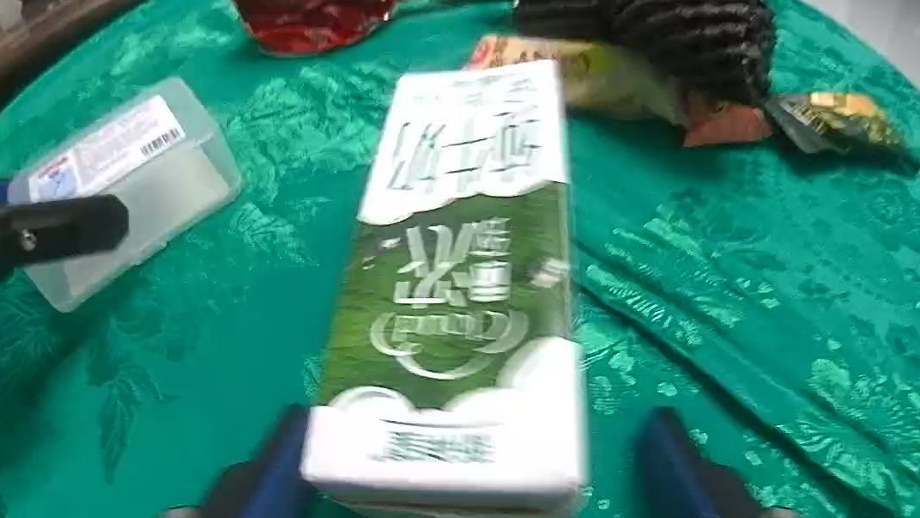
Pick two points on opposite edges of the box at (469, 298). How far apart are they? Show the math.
Actual span ≈ 4.6 cm
Edges: (337, 307), (569, 292)
Apparent span = √((569 - 337)² + (307 - 292)²) = 232 px
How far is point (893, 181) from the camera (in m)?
0.182
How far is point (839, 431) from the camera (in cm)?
10.8
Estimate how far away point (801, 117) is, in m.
0.193
